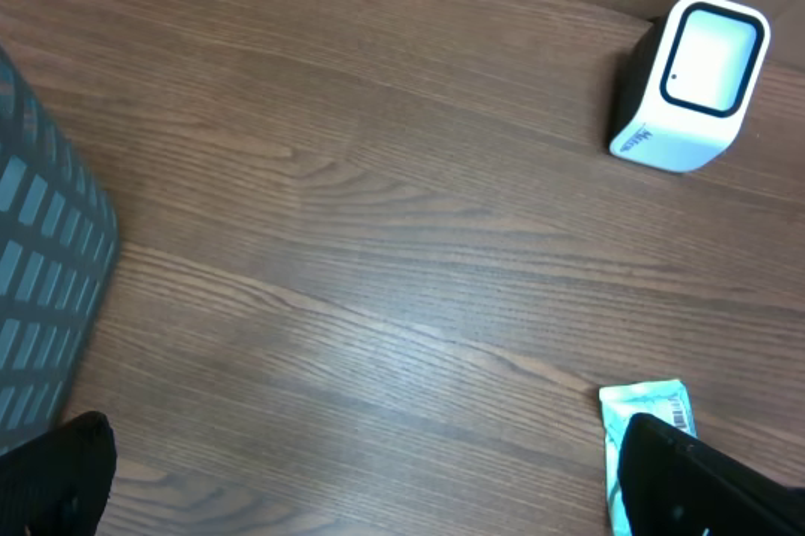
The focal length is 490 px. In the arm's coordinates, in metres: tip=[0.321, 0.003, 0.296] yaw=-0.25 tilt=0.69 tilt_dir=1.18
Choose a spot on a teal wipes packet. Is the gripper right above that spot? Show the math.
Teal wipes packet: at (650, 396)
Where the gripper would land: (315, 397)
Error right in the image ≈ 0.284 m
Error up in the image ≈ 0.001 m
Image right, in the arm's axes = (cos(yaw), sin(yaw)) = (cos(-0.25), sin(-0.25)) = (0.969, -0.247)
Image up, in the arm's axes = (-sin(yaw), cos(yaw)) = (0.247, 0.969)
Move = error right × image right + error up × image up = 0.284 × (0.969, -0.247) + 0.001 × (0.247, 0.969) = (0.275, -0.069) m
Goal = tip + move = (0.321, 0.003) + (0.275, -0.069) = (0.596, -0.066) m
Distance to move = √(0.275² + (-0.069)²) = 0.284 m
Lined up (within 0.02 m)? 0.284 ≥ 0.02, so no
